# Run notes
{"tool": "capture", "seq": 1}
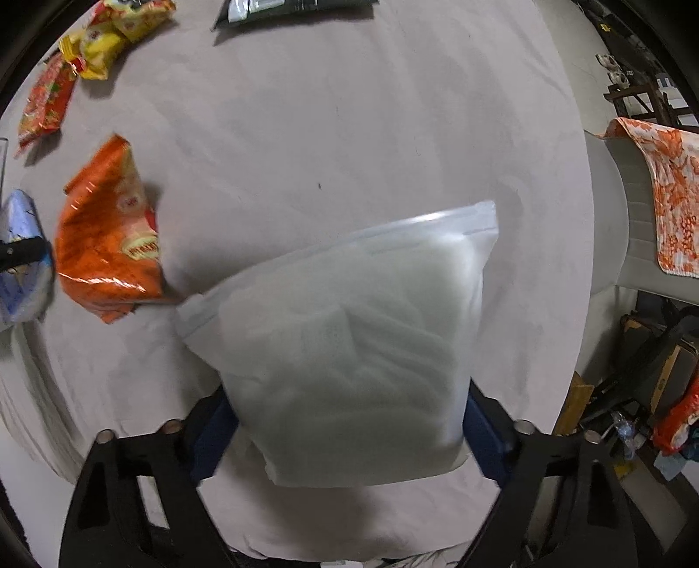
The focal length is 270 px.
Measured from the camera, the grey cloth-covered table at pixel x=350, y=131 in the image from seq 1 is 82mm away.
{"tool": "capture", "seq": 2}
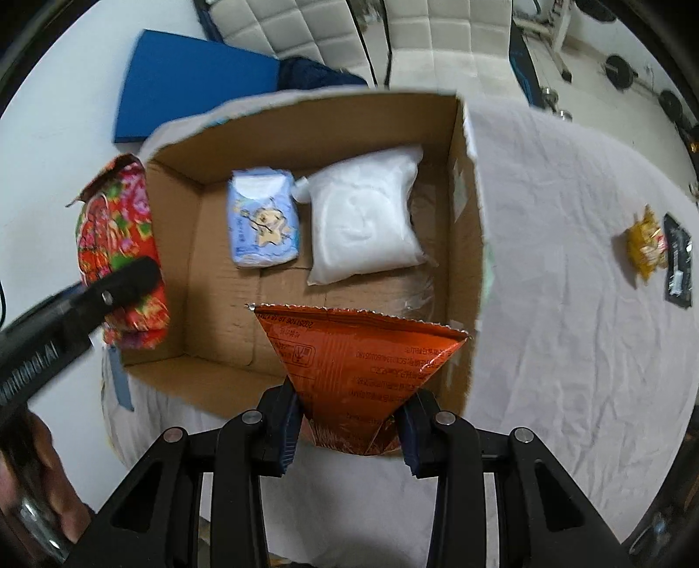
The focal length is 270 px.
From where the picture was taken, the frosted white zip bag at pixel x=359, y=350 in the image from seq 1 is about 80mm away.
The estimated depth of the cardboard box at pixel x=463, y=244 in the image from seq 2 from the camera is 177mm.
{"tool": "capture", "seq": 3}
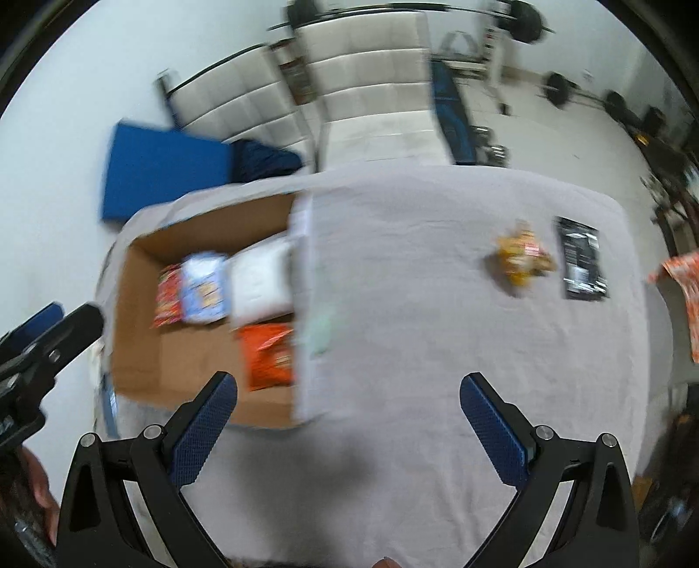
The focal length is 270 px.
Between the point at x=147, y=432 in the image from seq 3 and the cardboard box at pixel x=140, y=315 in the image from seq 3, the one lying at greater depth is the cardboard box at pixel x=140, y=315 in the image from seq 3.
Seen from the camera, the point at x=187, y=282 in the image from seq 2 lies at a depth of 312mm.
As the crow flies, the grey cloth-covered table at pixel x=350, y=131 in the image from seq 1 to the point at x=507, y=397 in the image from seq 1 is 138mm.
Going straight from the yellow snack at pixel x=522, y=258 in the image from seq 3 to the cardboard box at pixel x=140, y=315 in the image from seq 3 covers 575mm.
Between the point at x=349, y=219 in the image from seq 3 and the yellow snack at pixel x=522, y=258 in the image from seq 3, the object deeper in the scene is the point at x=349, y=219 in the image from seq 3.
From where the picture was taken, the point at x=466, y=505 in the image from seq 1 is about 141mm away.
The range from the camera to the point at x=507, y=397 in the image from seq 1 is 112mm.
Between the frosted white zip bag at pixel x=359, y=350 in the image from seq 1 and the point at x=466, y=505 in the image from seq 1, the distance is 176mm.
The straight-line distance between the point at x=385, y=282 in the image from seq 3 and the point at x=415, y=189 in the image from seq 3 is 147mm.
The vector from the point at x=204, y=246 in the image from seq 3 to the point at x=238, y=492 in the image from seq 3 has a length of 386mm.
